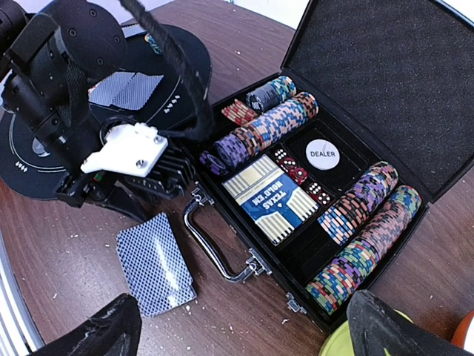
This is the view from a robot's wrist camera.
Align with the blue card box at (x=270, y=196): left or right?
right

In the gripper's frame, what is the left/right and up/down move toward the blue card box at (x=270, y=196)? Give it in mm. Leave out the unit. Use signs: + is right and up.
(31, -40)

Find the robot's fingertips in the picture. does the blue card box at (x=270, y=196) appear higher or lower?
higher

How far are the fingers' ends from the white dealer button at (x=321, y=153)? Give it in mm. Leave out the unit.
265

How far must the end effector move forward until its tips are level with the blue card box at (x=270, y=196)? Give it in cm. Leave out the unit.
17.5

